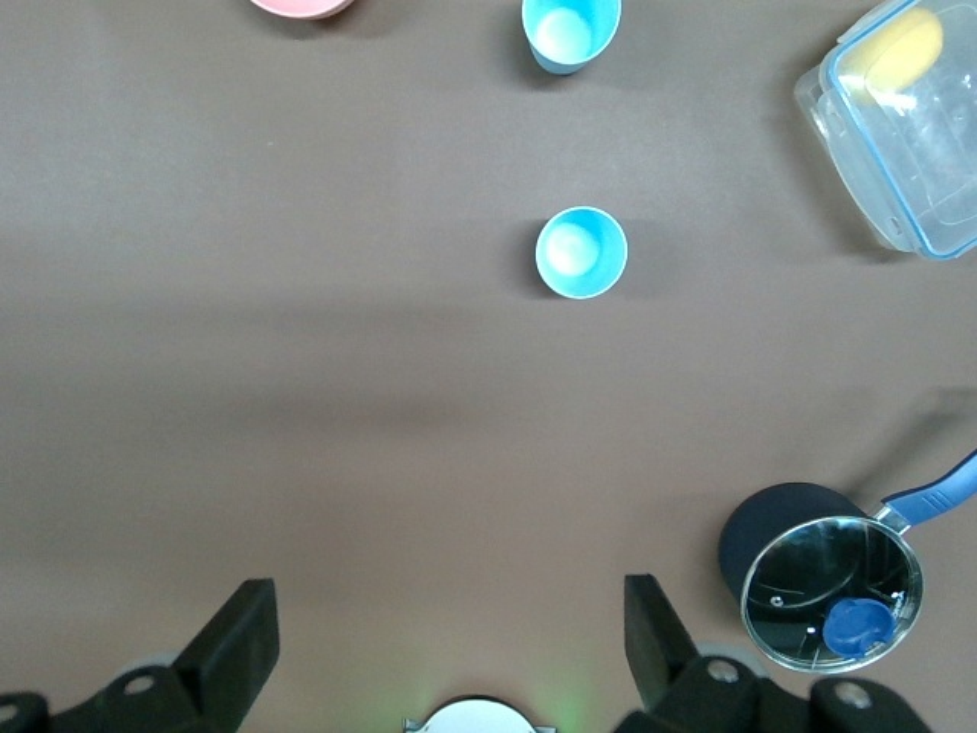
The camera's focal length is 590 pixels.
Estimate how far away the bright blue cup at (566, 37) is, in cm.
52.1
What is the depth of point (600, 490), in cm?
63.2
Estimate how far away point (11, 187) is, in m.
0.580
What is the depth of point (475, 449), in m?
0.627
